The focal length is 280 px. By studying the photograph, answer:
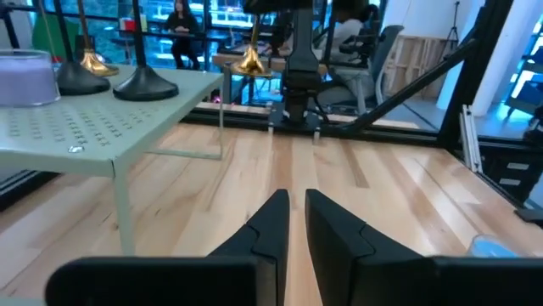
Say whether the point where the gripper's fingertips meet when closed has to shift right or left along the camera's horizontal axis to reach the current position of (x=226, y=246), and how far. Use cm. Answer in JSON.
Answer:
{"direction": "left", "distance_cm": 2.1}

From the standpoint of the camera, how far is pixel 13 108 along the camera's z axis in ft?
0.780

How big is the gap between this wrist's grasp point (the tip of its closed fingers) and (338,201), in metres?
0.327

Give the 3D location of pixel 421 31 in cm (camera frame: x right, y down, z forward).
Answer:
(229.1, -191.8, 421.6)

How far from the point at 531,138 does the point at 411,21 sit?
14.016 feet

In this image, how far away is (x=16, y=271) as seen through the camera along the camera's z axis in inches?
10.49

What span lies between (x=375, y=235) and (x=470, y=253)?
0.304 m

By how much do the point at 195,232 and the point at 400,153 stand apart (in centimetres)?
47.5

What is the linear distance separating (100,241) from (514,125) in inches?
187.34

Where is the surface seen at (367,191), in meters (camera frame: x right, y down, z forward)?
(0.155, 0.059, 0.452)

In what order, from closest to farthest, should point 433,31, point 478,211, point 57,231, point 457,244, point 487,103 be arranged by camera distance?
point 57,231 → point 457,244 → point 478,211 → point 487,103 → point 433,31

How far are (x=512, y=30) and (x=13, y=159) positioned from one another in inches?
185.03

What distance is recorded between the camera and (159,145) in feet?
1.795

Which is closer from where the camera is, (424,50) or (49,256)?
(49,256)

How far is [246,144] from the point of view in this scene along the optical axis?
1.918 ft

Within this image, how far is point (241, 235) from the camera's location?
0.068 meters

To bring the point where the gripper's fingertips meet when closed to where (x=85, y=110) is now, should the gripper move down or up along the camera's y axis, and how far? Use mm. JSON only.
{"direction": "up", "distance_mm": 60}

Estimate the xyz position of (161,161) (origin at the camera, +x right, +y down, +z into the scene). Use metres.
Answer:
(-0.199, 0.011, 0.487)

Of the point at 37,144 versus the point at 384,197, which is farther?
the point at 384,197

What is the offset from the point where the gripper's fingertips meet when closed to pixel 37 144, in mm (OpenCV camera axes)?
(-167, -27, 72)

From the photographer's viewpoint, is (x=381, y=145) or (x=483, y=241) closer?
(x=483, y=241)

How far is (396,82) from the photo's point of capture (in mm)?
4577

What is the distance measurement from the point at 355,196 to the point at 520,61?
4.525 metres

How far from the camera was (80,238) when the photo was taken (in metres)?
0.311

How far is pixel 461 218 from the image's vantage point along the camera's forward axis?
404 millimetres

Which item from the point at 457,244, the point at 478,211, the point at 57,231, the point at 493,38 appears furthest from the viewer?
the point at 493,38

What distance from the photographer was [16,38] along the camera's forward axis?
3524mm
